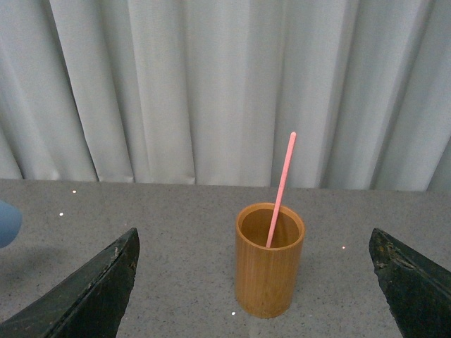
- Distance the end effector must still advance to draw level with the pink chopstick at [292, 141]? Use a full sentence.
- Only counting the approach direction, the pink chopstick at [292, 141] is forward of the fingertip plane by 245mm.
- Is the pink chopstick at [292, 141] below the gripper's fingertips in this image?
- No.
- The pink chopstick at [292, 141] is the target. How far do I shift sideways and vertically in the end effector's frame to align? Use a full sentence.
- Aligning the claw with the pink chopstick at [292, 141] in gripper coordinates takes 73mm to the right and 71mm down.
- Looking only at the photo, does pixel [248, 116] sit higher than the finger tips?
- Yes.
